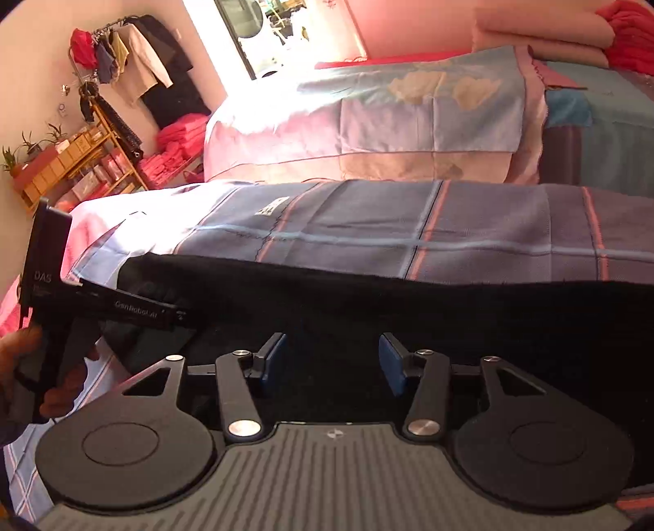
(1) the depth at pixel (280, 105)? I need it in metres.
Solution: 0.836 metres.
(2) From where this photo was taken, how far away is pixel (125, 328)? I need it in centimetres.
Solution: 29.3 centimetres.
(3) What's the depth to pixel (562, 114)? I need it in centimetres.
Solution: 42.9 centimetres.
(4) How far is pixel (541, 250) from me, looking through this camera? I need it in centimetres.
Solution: 18.8 centimetres.
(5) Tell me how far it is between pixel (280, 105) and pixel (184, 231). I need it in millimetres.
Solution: 618 millimetres.
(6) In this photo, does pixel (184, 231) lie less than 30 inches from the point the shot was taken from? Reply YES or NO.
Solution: YES.
